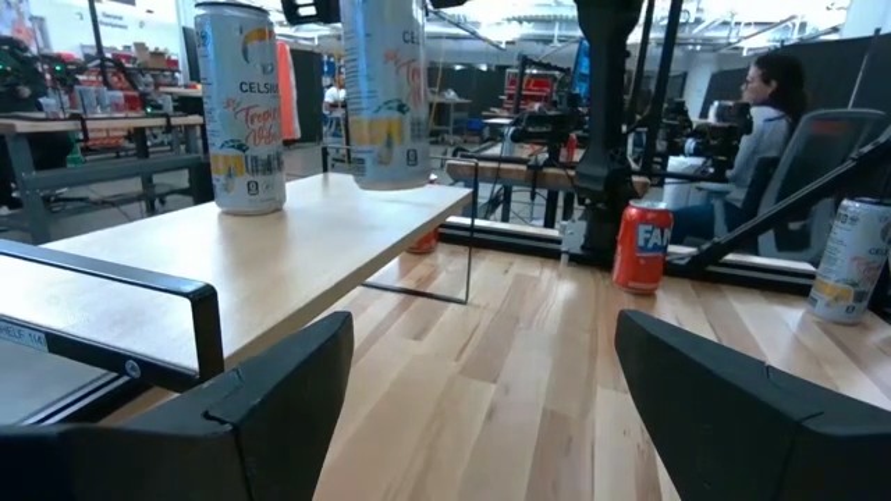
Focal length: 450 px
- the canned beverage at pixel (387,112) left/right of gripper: left
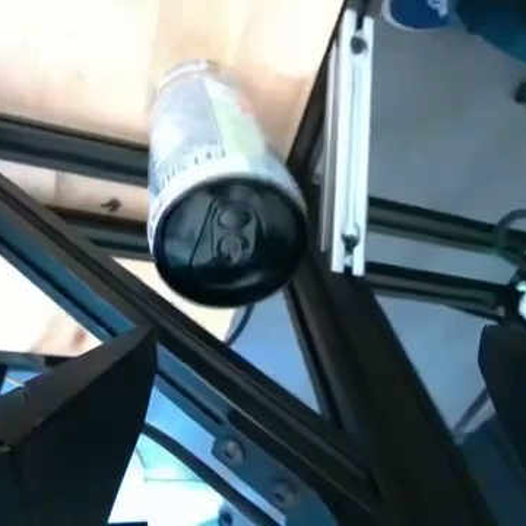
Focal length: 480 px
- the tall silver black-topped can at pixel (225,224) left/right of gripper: left
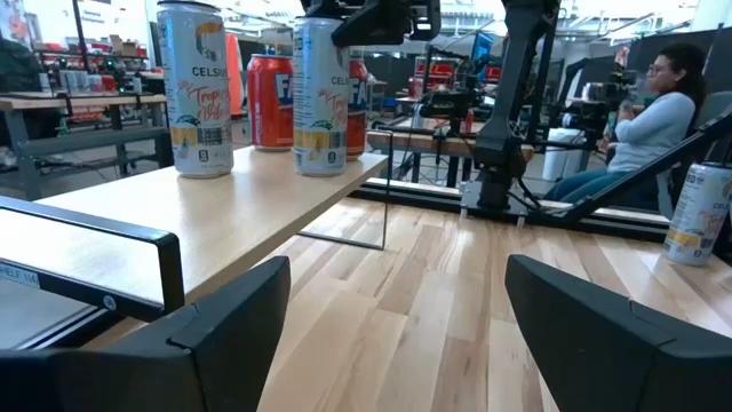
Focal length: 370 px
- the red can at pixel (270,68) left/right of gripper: left
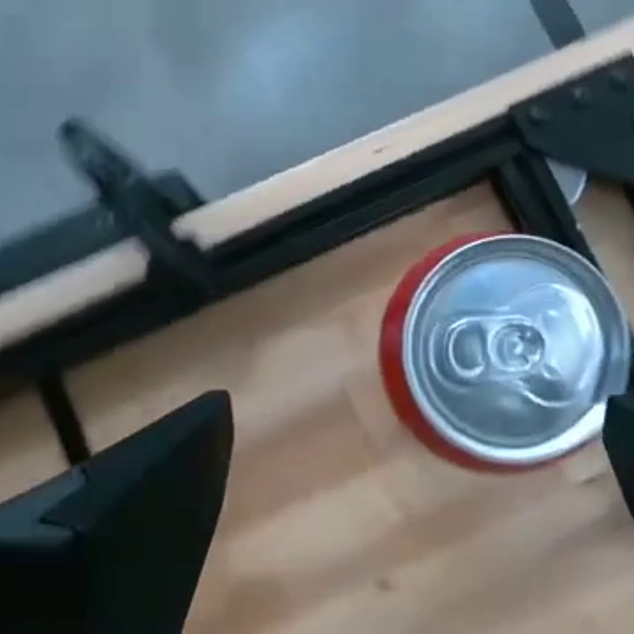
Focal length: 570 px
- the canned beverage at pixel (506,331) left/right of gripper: right
